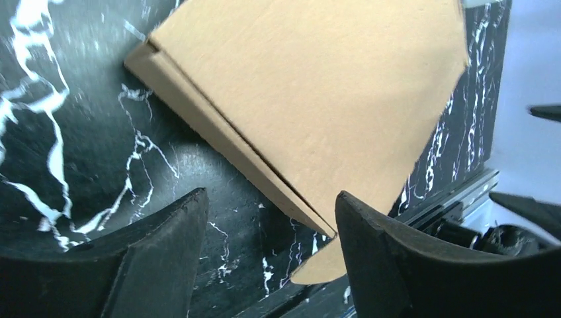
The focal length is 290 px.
Q1. Which is nearer in depth, the spot at pixel (115, 55) or the spot at pixel (144, 60)?
A1. the spot at pixel (144, 60)

Q2. Less than 30 cm between the lens and the spot at pixel (137, 87)?
A2. yes

Q3. Depth order question: does the spot at pixel (233, 140) come after the spot at pixel (143, 91) going away from the camera?
A3. no

